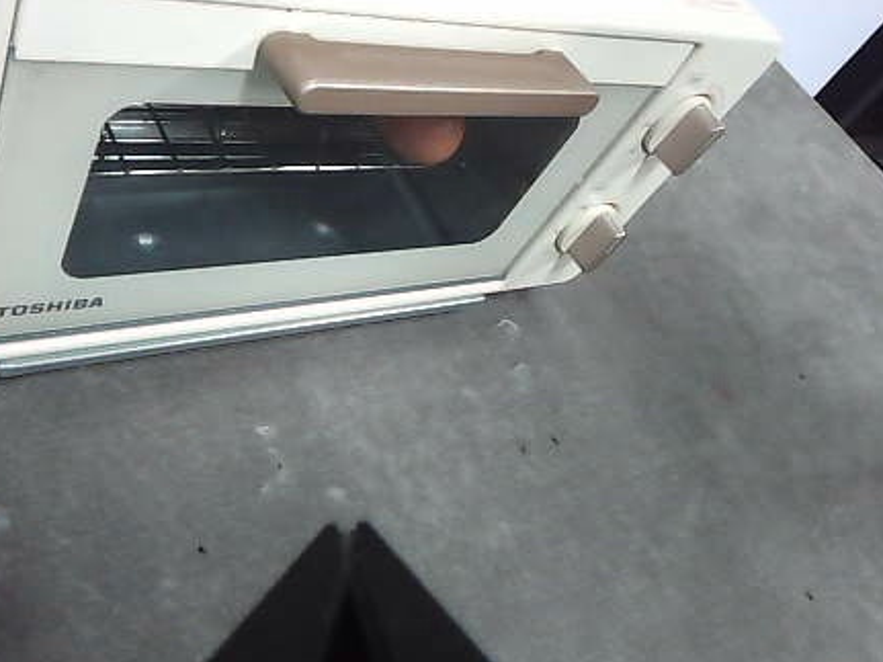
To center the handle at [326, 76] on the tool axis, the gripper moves 0.8 cm left and 4.3 cm up.
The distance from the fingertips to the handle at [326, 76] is 18.9 cm.
